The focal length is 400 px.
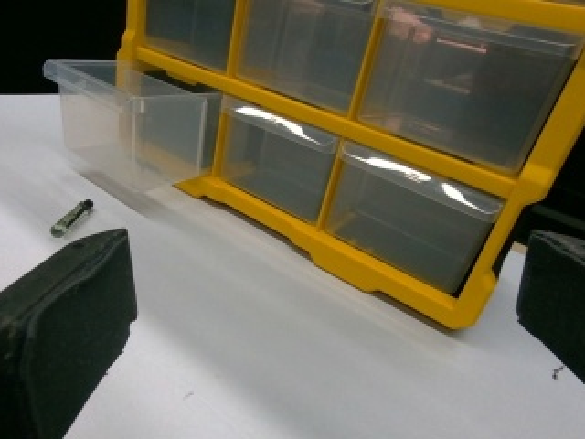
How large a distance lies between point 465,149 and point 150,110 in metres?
0.23

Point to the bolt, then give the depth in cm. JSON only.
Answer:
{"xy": [72, 218], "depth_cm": 30.5}

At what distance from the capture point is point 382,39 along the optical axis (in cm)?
26.9

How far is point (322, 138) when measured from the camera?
0.30 meters

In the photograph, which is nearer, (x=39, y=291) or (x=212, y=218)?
(x=39, y=291)

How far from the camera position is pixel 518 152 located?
0.790ft

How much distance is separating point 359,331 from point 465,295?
0.08m

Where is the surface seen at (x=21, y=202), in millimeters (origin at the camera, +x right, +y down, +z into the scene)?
(-222, -14, 323)

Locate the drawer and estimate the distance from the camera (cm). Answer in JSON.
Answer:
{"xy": [128, 117], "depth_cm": 29.9}

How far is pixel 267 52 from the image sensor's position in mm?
322

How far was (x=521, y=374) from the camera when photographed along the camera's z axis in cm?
27.2

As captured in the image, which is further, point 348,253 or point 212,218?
point 212,218

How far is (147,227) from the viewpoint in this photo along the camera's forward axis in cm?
33.0

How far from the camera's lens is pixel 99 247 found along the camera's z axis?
7.7 cm

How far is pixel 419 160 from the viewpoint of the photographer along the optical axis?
0.874 ft

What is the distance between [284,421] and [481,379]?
0.14 meters

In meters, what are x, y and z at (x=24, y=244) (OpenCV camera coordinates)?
(-0.188, 0.017, 0.277)

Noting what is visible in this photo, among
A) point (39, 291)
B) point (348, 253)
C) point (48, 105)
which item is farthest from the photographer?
point (48, 105)
